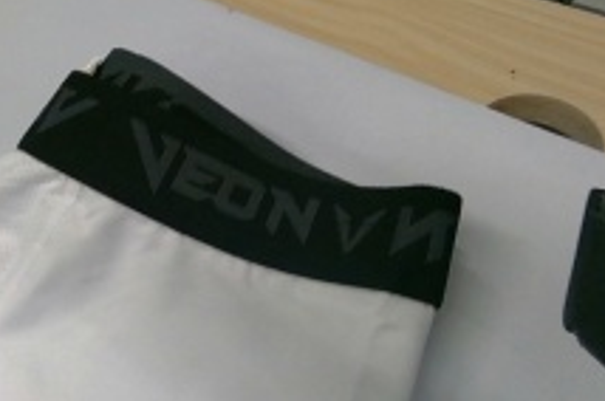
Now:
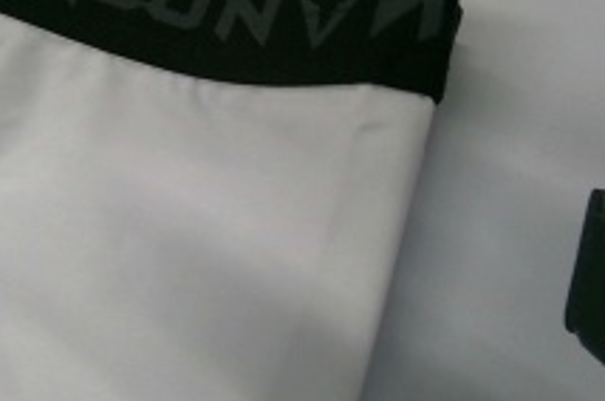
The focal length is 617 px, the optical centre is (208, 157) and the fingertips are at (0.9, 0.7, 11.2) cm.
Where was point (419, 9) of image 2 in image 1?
[428, 238]
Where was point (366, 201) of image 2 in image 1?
[379, 391]
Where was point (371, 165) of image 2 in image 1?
[385, 359]
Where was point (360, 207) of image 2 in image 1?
[375, 390]
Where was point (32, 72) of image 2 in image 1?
[116, 240]
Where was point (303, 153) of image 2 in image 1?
[332, 338]
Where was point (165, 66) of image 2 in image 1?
[225, 248]
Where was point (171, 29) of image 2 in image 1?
[231, 219]
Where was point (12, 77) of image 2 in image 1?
[99, 242]
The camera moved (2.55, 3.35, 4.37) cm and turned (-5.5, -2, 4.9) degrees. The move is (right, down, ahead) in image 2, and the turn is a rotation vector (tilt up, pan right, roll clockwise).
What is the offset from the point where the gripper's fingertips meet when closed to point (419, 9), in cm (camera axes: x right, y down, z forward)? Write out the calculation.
Match in image 1: (428, 238)
Lens distortion: small
Corrected for the turn = (428, 238) rotated by (5.5, 2, -4.9) degrees = (455, 159)
Disparity in y = 159 - 9 = 150 px
Pixels from centre = 159 - 157 = 2 px
Depth = (focal length × move down - pixels from centre × move ahead) / disparity = (617 × 3.35 - 2 × 4.37) / 150 = (2066.95 - 8.74) / 150 = 2058.21 / 150 = 13.7 cm
Right of the camera = (x - centre x) × depth / focal length = (419 - 208) × 13.7 / 617 = 4.7 cm
Down from the camera = (y - centre y) × depth / focal length = (9 - 157) × 13.7 / 617 = -3.3 cm
Offset = (right, down, depth) - fingertips = (4.7, -3.3, 13.7) - (0.9, 0.7, 11.2) = (3.8, -4.0, 2.5) cm
Between the fingers? no
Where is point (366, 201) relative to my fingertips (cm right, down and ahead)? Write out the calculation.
Match in image 1: (379, 391)
Lens distortion: small
Corrected for the turn = (379, 391) rotated by (5.5, 2, -4.9) degrees = (414, 312)
Disparity in y = 312 - 201 = 111 px
Pixels from centre = 312 - 157 = 155 px
Depth = (focal length × move down - pixels from centre × move ahead) / disparity = (617 × 3.35 - 155 × 4.37) / 111 = (2066.95 - 677.35) / 111 = 1389.6 / 111 = 12.5 cm
Right of the camera = (x - centre x) × depth / focal length = (366 - 208) × 12.5 / 617 = 3.2 cm
Down from the camera = (y - centre y) × depth / focal length = (201 - 157) × 12.5 / 617 = 0.9 cm
Offset = (right, down, depth) - fingertips = (3.2, 0.9, 12.5) - (0.9, 0.7, 11.2) = (2.3, 0.2, 1.3) cm
Between the fingers? maybe
